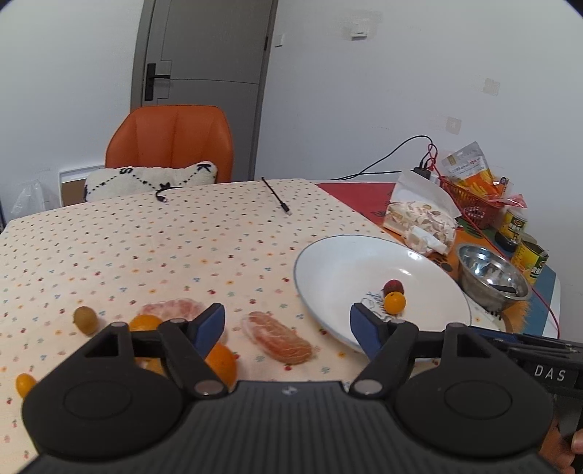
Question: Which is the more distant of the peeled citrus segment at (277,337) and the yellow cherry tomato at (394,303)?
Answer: The yellow cherry tomato.

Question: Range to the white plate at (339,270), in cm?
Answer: 33.4cm.

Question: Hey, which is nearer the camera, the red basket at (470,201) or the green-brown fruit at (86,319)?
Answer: The green-brown fruit.

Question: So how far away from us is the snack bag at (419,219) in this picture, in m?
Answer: 0.453m.

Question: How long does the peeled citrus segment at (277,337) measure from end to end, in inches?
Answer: 2.6in.

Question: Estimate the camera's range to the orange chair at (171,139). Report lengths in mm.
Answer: 881mm.

